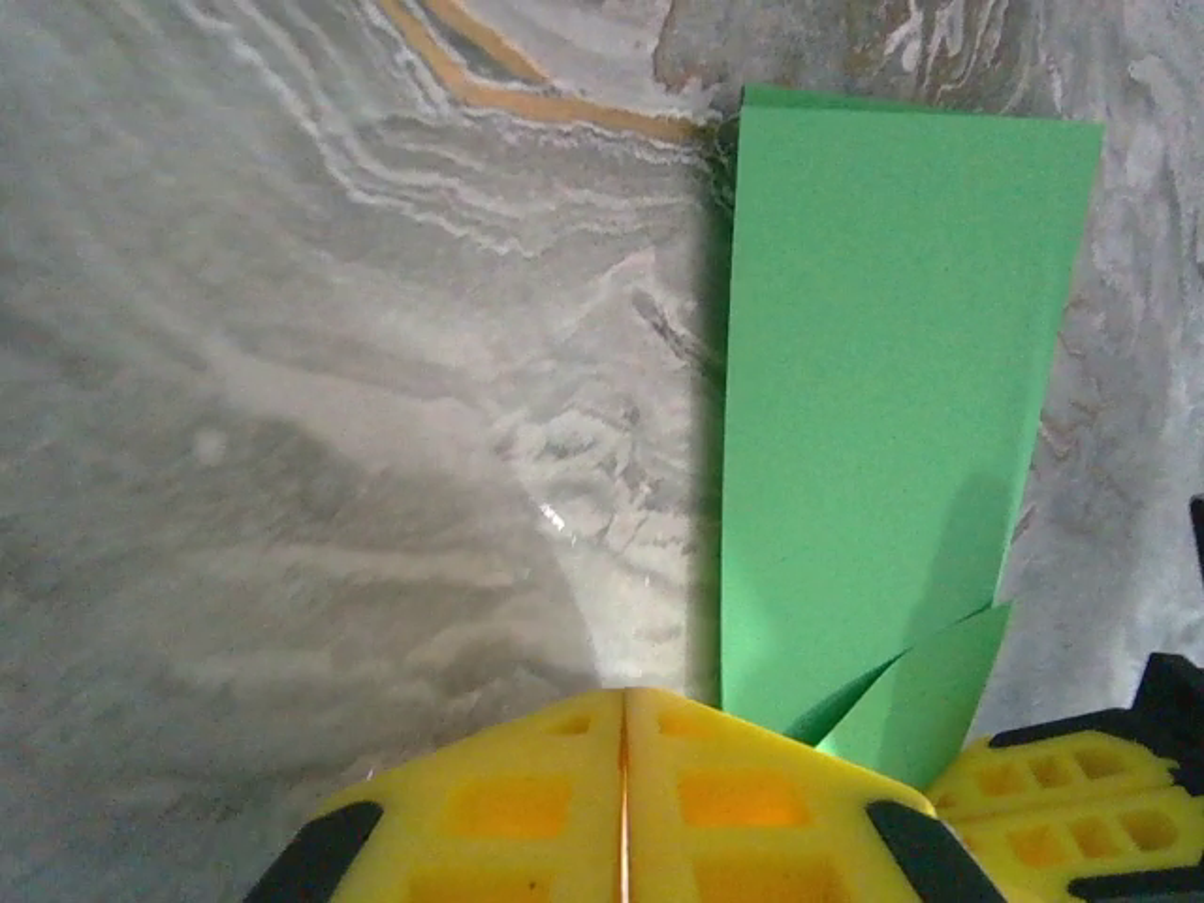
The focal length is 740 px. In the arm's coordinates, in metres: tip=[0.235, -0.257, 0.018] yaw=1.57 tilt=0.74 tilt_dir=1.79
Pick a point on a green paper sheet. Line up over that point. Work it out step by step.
Green paper sheet: pixel (905, 253)
Where the gripper would land: (603, 716)
Error right in the picture: about 0.057 m
Error up in the picture: about 0.056 m
Picture right, in the arm's axes = (cos(yaw), sin(yaw)) = (cos(1.57), sin(1.57)) = (0.001, 1.000)
Picture up, in the arm's axes = (-sin(yaw), cos(yaw)) = (-1.000, 0.001)
Move = error right * picture right + error up * picture up = 0.057 * (0.001, 1.000) + 0.056 * (-1.000, 0.001) = (-0.056, 0.057) m
Goal = tip + move = (0.235, -0.257) + (-0.056, 0.057) = (0.179, -0.200) m
Distance to move = sqrt((-0.056)^2 + 0.057^2) = 0.080 m
Lined up before the move (within 0.02 m)? 0.080 >= 0.02, so no
